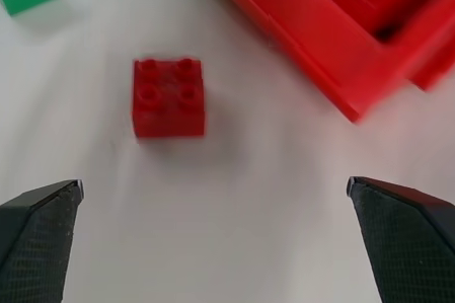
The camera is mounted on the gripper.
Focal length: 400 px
> What gripper opening do I need for the red block at column 168, row 103? (Unit: centimeters) Just the number.
3.0
> What is the depth value of the red block at column 168, row 103? (Unit: centimeters) Just the number.
16.9
